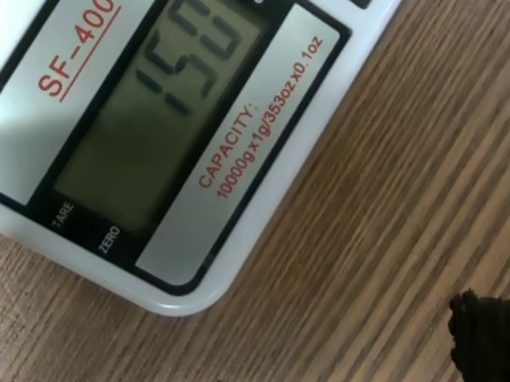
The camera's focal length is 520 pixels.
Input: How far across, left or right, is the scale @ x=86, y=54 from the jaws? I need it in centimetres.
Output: left 2.7 centimetres
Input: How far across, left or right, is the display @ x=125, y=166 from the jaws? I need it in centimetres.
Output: left 2.0 centimetres
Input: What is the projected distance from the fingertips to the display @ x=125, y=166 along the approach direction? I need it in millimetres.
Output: approximately 20 millimetres
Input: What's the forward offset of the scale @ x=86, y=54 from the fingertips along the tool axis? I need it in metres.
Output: approximately 0.027 metres
